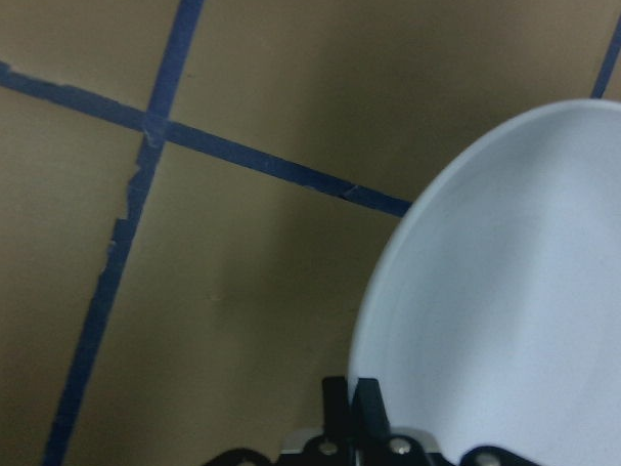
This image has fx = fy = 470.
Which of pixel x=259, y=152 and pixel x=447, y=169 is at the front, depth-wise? Pixel x=447, y=169
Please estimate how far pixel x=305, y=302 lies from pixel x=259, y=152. 83 mm
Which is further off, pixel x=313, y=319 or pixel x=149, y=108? Pixel x=313, y=319
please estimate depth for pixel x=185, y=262 232 mm
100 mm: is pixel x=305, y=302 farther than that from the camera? Yes
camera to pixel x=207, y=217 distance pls 231 mm
